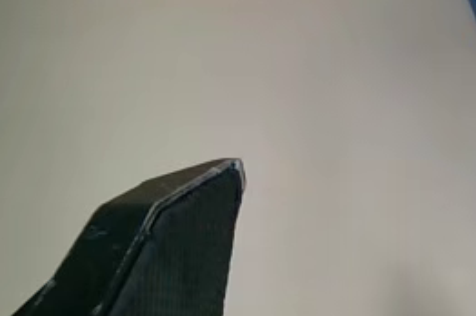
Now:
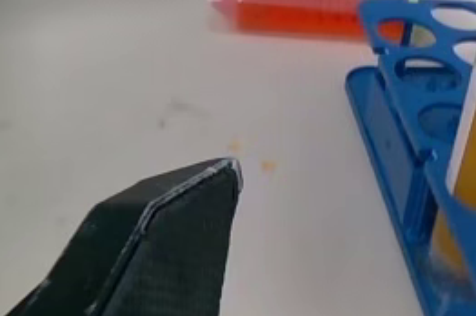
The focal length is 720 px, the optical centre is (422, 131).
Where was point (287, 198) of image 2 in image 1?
out of view
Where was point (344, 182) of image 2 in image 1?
out of view
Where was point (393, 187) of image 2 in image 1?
out of view
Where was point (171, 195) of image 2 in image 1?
on the gripper
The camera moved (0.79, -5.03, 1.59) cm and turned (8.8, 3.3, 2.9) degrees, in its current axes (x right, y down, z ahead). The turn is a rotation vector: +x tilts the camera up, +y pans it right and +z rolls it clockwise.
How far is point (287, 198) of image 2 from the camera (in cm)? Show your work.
In image 1: out of view, so can't triangulate
Depth ≈ 27.9 cm
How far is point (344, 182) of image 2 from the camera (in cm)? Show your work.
In image 1: out of view, so can't triangulate
Depth ≈ 29.3 cm
